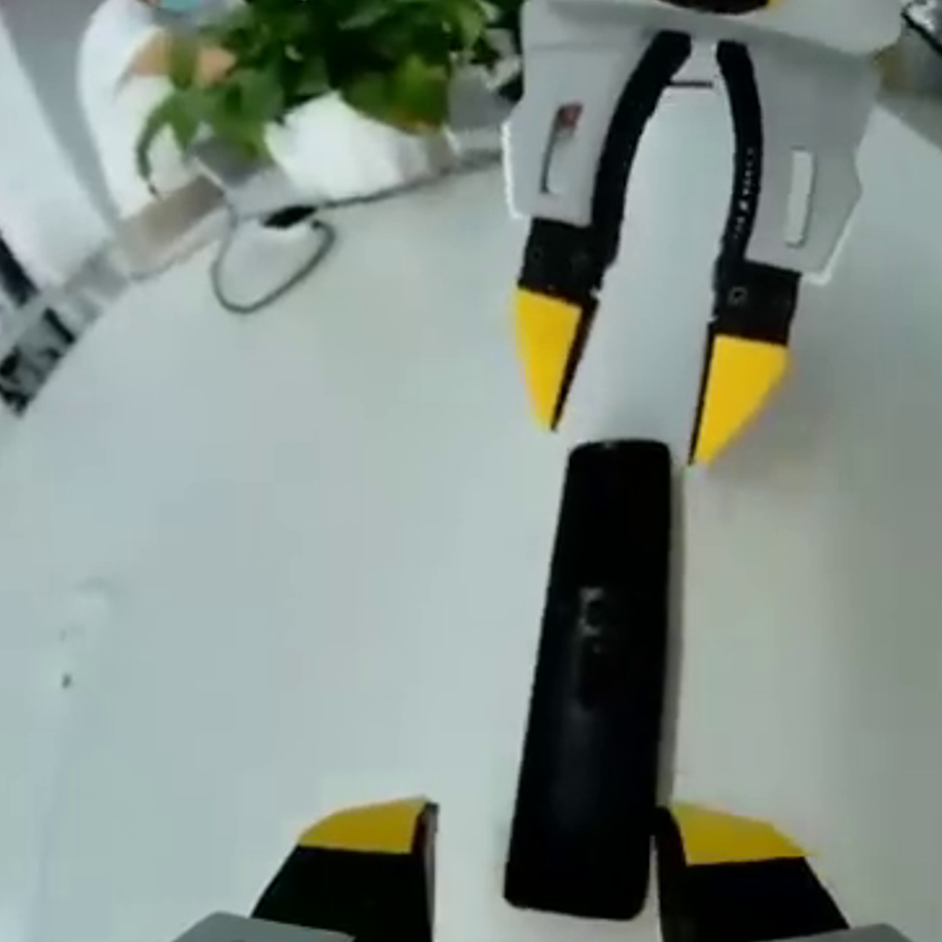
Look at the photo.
What would you say the width of the remote is?
1) 0.040 metres
2) 0.011 metres
3) 0.021 metres
=> 1)
Compare the remote with the white counter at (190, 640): which one is closer to the camera?
1) the remote
2) the white counter
=> 1)
